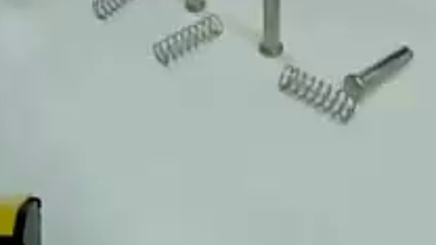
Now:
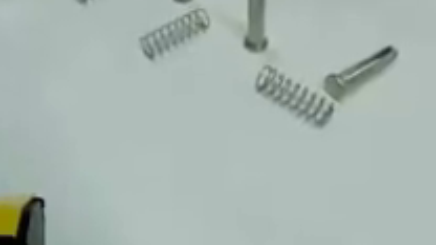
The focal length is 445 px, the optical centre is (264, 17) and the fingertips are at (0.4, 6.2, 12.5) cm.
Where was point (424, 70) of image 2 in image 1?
out of view
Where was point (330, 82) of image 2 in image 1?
[349, 82]
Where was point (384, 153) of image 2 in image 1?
[404, 150]
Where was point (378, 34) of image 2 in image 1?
[390, 37]
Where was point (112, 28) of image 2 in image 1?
[122, 37]
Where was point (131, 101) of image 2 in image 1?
[140, 107]
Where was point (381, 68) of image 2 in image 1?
[397, 68]
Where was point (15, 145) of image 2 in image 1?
[22, 155]
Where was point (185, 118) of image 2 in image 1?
[201, 122]
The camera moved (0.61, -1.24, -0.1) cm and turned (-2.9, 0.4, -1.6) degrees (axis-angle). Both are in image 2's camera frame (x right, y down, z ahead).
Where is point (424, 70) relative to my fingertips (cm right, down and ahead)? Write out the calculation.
Match in image 1: out of view, so can't triangulate
Depth by eye ≈ 30.2 cm
Right of the camera ≈ 11.4 cm
Down from the camera ≈ 3.8 cm
From the fingertips = (right, down, depth) − fingertips = (11.4, 3.8, 30.2) − (0.4, 6.2, 12.5) = (11.0, -2.4, 17.7) cm
Is that point where the fingertips would close? no
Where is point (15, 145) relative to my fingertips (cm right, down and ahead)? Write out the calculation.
Match in image 1: (22, 155)
Lens distortion: too large to triangulate
Depth by eye ≈ 23.7 cm
Right of the camera ≈ -15.4 cm
Down from the camera ≈ 8.0 cm
From the fingertips = (right, down, depth) − fingertips = (-15.4, 8.0, 23.7) − (0.4, 6.2, 12.5) = (-15.8, 1.8, 11.2) cm
Is that point where the fingertips would close? no
